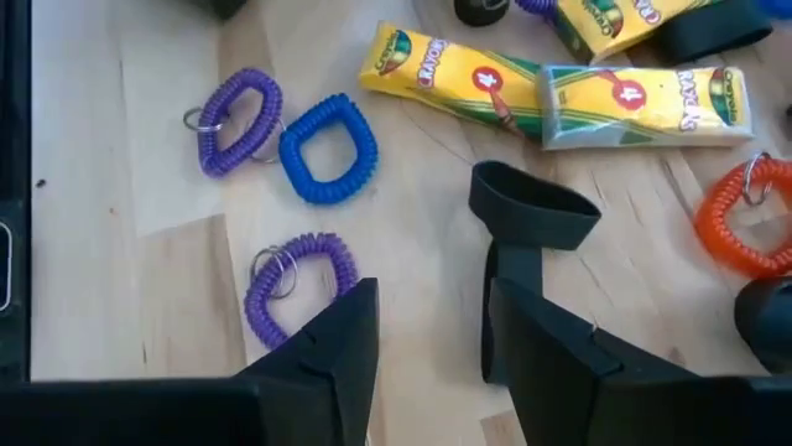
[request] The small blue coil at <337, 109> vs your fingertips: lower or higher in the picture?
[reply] higher
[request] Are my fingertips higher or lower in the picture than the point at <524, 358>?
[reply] higher
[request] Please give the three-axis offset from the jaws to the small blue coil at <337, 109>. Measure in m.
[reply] left: 0.044, up: 0.038, forward: 0.110
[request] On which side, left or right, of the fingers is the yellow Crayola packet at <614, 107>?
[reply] right
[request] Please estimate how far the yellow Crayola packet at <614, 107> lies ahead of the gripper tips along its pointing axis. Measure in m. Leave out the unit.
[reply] 0.083
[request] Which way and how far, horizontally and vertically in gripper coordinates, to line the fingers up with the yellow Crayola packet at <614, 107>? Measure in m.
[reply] right: 0.079, up: 0.042
